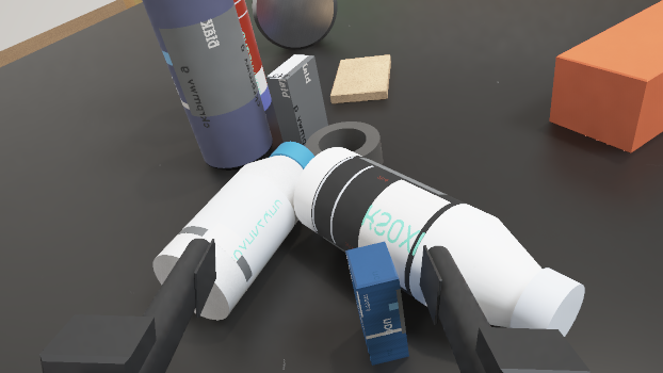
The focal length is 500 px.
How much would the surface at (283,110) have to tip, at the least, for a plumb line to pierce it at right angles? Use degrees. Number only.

90

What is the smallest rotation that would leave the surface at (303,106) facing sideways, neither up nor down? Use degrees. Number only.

0

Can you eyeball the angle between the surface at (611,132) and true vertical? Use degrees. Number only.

0

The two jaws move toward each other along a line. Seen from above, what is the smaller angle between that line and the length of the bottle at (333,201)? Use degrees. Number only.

48

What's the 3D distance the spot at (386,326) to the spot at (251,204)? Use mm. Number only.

94

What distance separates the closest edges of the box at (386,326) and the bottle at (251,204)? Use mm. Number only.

56

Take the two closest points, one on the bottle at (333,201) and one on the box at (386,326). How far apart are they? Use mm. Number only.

4

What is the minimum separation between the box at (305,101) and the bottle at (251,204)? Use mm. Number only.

35

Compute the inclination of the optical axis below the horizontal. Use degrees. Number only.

37

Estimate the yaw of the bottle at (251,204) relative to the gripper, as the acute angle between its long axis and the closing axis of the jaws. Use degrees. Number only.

64

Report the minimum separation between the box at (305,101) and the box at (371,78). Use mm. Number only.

37

